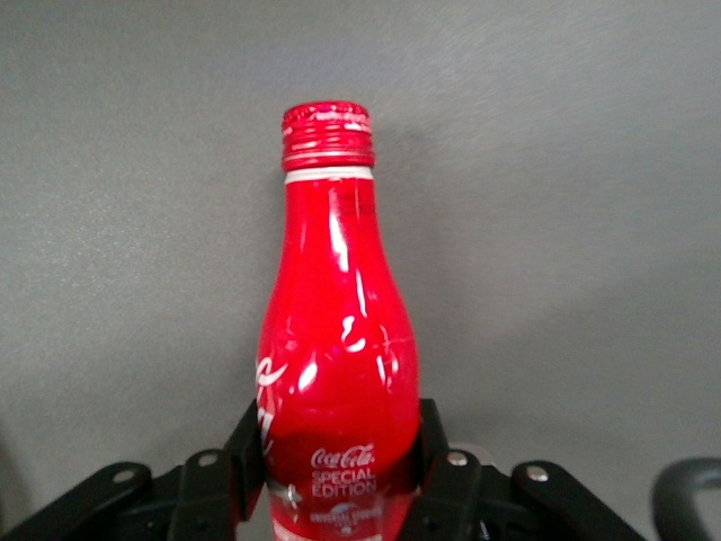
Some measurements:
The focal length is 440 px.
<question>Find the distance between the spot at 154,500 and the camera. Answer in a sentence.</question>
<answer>The scene depth at the spot at 154,500 is 0.100 meters.</answer>
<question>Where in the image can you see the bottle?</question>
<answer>339,328</answer>
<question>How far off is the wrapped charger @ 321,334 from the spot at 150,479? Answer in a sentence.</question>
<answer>I don't see any wrapped charger in this image.</answer>
